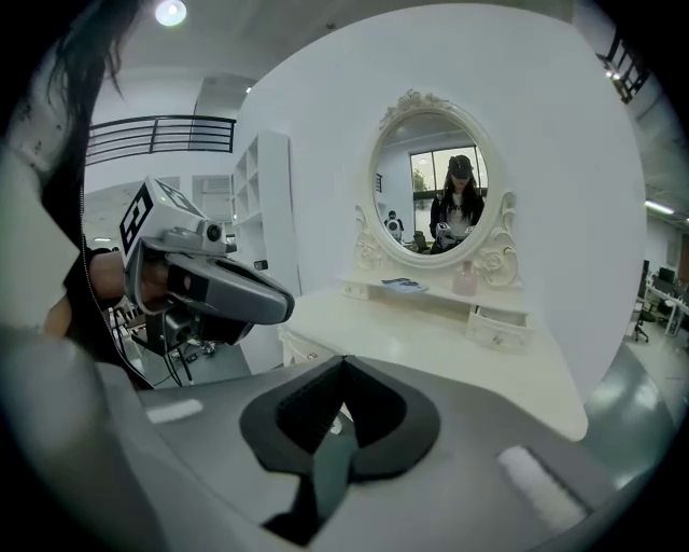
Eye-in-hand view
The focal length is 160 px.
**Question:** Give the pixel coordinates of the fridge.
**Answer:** I don't see a fridge.

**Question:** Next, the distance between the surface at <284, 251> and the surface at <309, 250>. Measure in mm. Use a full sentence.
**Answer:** Taking depth into account, the surface at <284, 251> and the surface at <309, 250> are 221 mm apart.

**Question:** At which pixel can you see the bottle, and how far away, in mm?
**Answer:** <465, 279>, 427 mm

